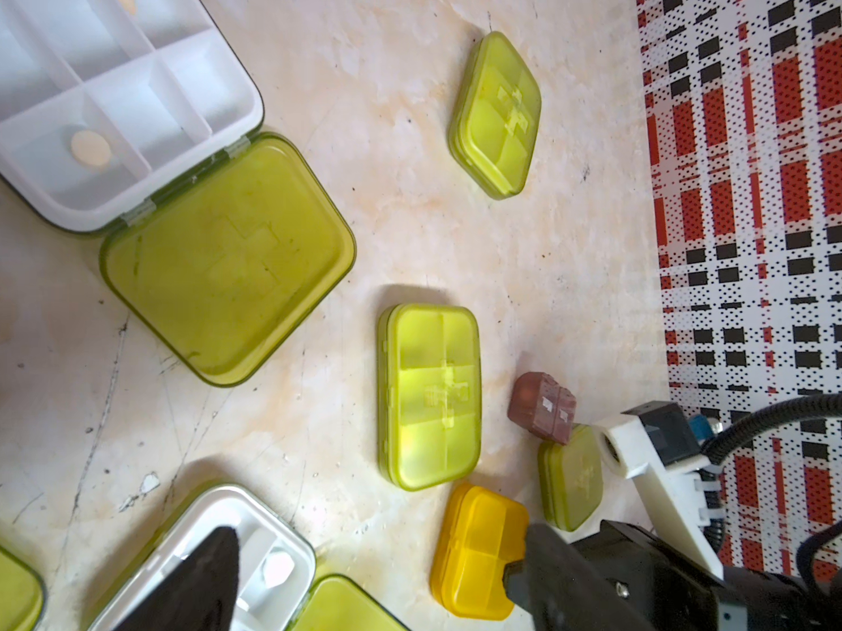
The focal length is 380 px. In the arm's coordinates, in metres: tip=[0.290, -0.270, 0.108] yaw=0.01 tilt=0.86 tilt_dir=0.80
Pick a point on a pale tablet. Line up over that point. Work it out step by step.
Pale tablet: at (91, 150)
Where the gripper would land: (241, 468)
Gap right in the picture ≈ -0.061 m
Gap up in the picture ≈ 0.111 m
Picture right, in the arm's axes = (cos(yaw), sin(yaw)) = (cos(0.01), sin(0.01)) = (1.000, 0.010)
Picture up, in the arm's axes = (-sin(yaw), cos(yaw)) = (-0.010, 1.000)
Move = gap right * picture right + gap up * picture up = -0.061 * (1.000, 0.010) + 0.111 * (-0.010, 1.000) = (-0.062, 0.110) m
Goal = tip + move = (0.290, -0.270) + (-0.062, 0.110) = (0.228, -0.160) m
Distance to move = sqrt((-0.062)^2 + 0.110^2) = 0.126 m
Lined up already (within 0.02 m)? 0.126 >= 0.02, so no
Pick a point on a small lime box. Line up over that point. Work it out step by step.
Small lime box: at (571, 479)
Where the gripper would land: (241, 468)
Gap right in the picture ≈ 0.261 m
Gap up in the picture ≈ -0.042 m
Picture right, in the arm's axes = (cos(yaw), sin(yaw)) = (cos(0.01), sin(0.01)) = (1.000, 0.010)
Picture up, in the arm's axes = (-sin(yaw), cos(yaw)) = (-0.010, 1.000)
Move = gap right * picture right + gap up * picture up = 0.261 * (1.000, 0.010) + (-0.042) * (-0.010, 1.000) = (0.261, -0.039) m
Goal = tip + move = (0.290, -0.270) + (0.261, -0.039) = (0.551, -0.309) m
Distance to move = sqrt(0.261^2 + (-0.039)^2) = 0.264 m
Lined up already (within 0.02 m)? 0.264 >= 0.02, so no
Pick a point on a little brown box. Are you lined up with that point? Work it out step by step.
Little brown box: at (542, 408)
Where the gripper would land: (241, 468)
Gap right in the picture ≈ 0.212 m
Gap up in the picture ≈ 0.014 m
Picture right, in the arm's axes = (cos(yaw), sin(yaw)) = (cos(0.01), sin(0.01)) = (1.000, 0.010)
Picture up, in the arm's axes = (-sin(yaw), cos(yaw)) = (-0.010, 1.000)
Move = gap right * picture right + gap up * picture up = 0.212 * (1.000, 0.010) + 0.014 * (-0.010, 1.000) = (0.212, 0.016) m
Goal = tip + move = (0.290, -0.270) + (0.212, 0.016) = (0.502, -0.254) m
Distance to move = sqrt(0.212^2 + 0.016^2) = 0.213 m
Lined up (within 0.02 m)? 0.213 >= 0.02, so no
